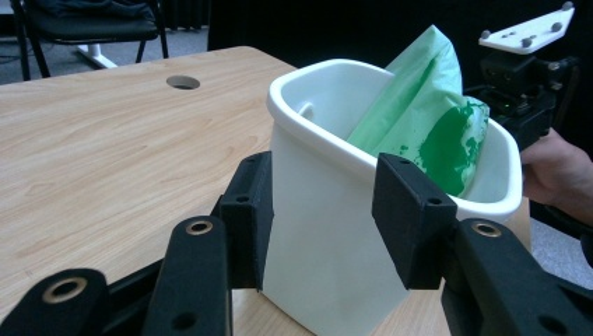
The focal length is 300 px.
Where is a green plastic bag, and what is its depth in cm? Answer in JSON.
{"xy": [423, 123], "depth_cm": 18.8}
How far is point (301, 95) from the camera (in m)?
0.186
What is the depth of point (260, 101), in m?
0.480
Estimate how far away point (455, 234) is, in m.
0.072
